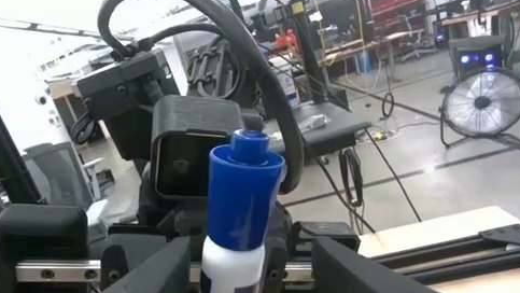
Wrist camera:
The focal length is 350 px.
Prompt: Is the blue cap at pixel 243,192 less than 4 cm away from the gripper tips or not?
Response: Yes

